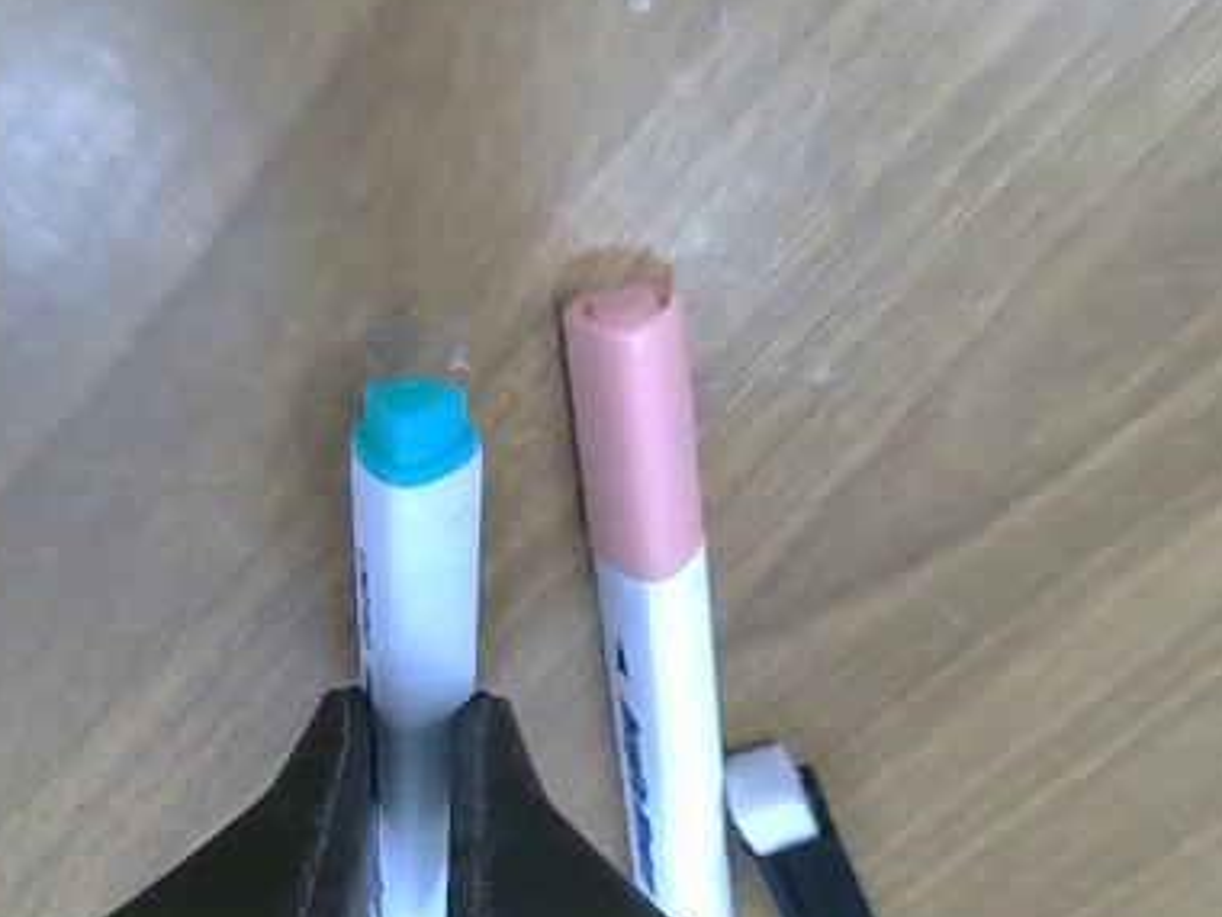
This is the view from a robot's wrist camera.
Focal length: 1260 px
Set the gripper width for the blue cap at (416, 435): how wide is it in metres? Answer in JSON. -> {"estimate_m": 0.012}
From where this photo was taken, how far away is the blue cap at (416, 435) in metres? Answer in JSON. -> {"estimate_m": 0.121}
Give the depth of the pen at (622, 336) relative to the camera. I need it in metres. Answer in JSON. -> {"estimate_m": 0.125}
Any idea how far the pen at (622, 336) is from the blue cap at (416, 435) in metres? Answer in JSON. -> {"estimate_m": 0.023}
